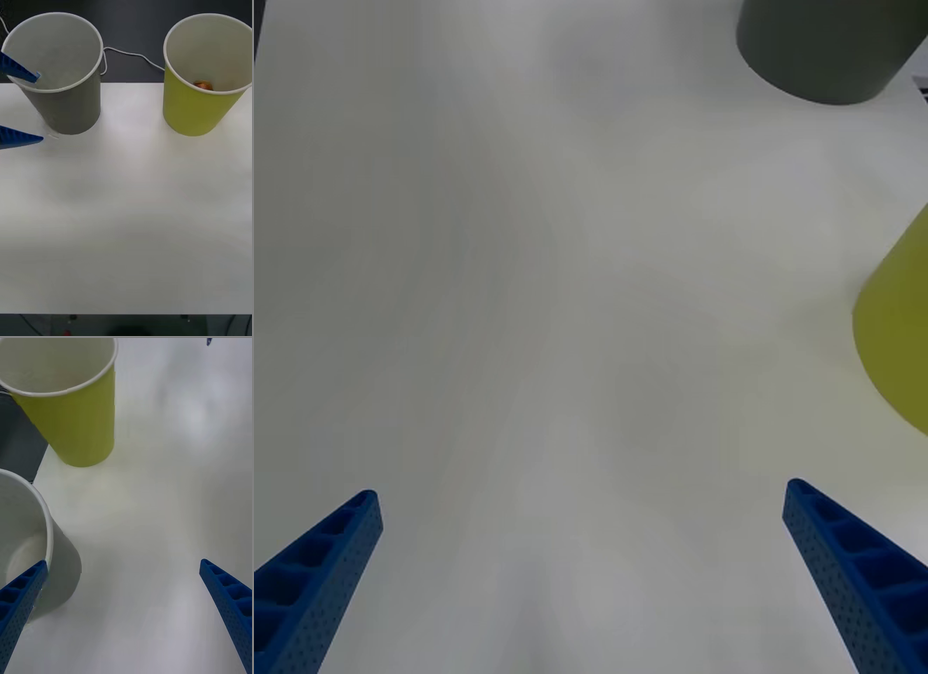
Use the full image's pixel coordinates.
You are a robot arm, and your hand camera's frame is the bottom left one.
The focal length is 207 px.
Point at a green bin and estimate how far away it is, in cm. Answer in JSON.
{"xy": [79, 405], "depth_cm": 33.2}
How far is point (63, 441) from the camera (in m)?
0.41
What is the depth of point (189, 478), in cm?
49.3
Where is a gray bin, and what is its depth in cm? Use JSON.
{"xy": [31, 548], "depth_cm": 41.1}
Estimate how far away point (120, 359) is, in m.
0.66
